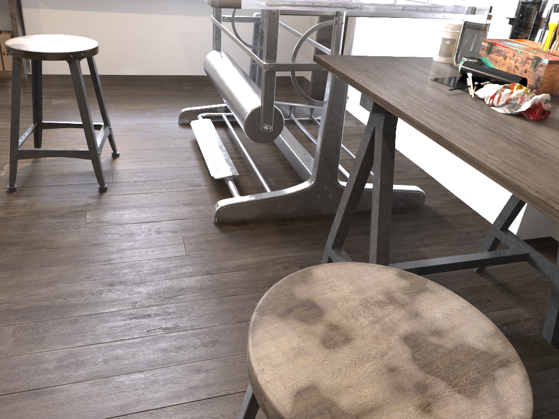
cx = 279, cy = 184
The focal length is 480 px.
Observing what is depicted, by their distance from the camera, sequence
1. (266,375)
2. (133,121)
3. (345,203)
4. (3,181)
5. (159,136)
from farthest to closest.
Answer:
(133,121), (159,136), (3,181), (345,203), (266,375)

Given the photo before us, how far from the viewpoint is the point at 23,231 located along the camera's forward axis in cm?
158

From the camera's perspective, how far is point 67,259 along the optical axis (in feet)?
4.83

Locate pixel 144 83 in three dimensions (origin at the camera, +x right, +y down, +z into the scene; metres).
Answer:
(-0.89, -0.67, 3.21)

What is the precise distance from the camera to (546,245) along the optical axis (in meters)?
1.79

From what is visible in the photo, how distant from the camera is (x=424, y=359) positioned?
21.1 inches

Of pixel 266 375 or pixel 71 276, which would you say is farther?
pixel 71 276

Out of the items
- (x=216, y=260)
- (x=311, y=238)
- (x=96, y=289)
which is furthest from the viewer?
(x=311, y=238)

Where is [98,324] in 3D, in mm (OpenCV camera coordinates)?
(-465, 360, 1243)

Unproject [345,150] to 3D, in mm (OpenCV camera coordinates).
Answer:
(332, -167, 2421)

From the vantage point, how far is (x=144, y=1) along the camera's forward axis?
10.4ft

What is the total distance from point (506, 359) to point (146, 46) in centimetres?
321

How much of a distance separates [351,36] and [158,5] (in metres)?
1.31

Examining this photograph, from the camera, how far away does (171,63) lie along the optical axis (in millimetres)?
3403

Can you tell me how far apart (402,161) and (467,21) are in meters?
1.24

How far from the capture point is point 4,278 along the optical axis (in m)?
1.37

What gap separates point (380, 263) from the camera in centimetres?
108

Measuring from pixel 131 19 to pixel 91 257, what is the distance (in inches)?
86.5

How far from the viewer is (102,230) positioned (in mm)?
1624

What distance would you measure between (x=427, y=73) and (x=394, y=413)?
0.90 m

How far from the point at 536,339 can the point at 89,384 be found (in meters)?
1.16

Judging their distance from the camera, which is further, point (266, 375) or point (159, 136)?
point (159, 136)
